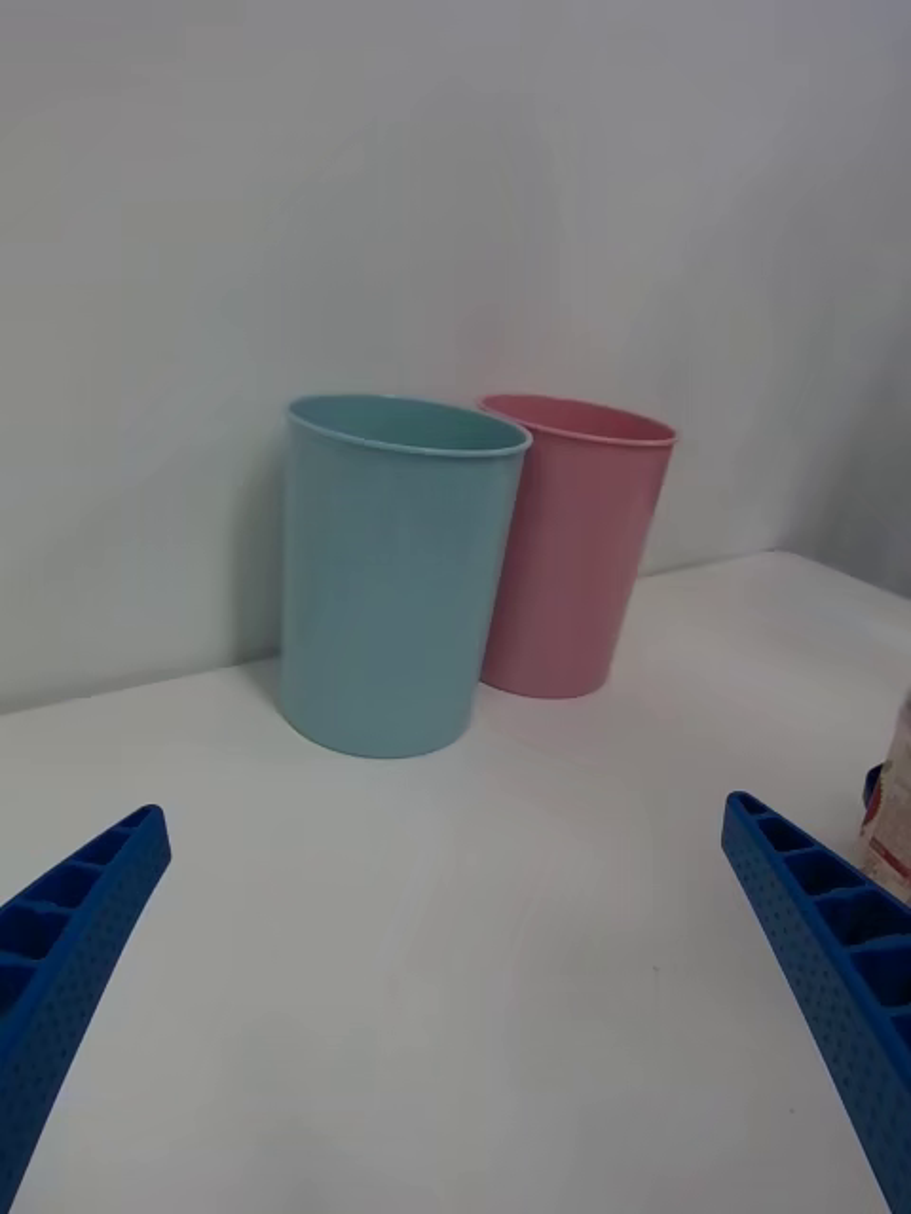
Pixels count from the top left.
How wide is the light blue bin at (393, 541), so I know how far to open the claw?
=> about 14 centimetres
What's the physical length of the light blue bin at (393, 541)?
=> about 26 centimetres
How far is it from the light blue bin at (393, 541) over to the pink bin at (587, 499)?
=> about 17 centimetres
Identify the one closer to the camera: the pink bin at (587, 499) or the light blue bin at (393, 541).
=> the light blue bin
